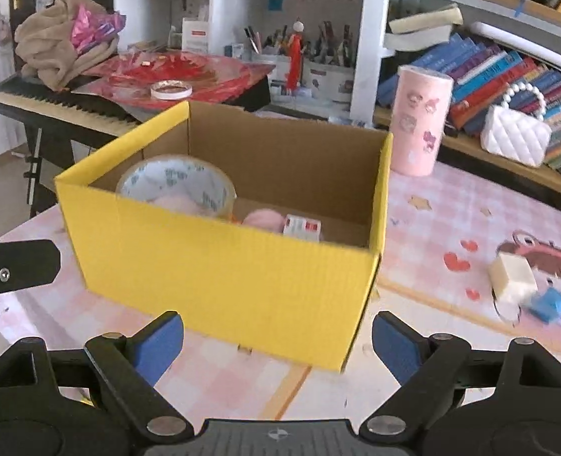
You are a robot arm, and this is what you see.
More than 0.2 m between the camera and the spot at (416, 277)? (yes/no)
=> yes
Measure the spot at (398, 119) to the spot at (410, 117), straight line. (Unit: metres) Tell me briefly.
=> About 0.022 m.
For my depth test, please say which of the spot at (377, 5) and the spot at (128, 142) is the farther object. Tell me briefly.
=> The spot at (377, 5) is the farther one.
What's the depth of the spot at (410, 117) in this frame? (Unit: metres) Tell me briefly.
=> Roughly 0.508 m.
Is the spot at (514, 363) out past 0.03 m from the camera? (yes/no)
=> yes
